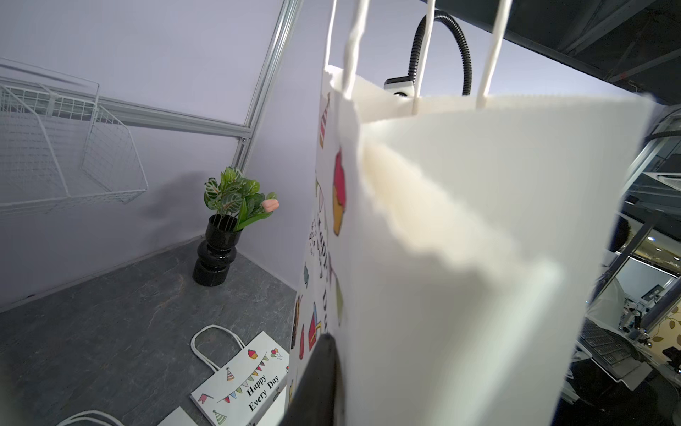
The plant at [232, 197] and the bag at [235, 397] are 43 centimeters apart.
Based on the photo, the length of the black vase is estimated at 19 centimeters.
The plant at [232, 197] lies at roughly 66 centimeters from the camera.
